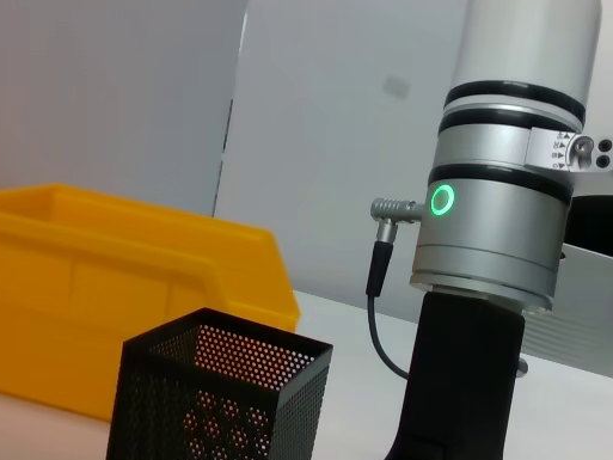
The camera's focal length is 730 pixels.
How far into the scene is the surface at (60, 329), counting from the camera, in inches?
18.2 in
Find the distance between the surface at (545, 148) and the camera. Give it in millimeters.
324 mm
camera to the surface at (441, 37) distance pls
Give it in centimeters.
85.4 cm
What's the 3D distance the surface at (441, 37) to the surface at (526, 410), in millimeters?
448 mm
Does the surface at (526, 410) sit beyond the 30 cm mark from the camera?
yes
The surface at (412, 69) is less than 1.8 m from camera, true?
yes
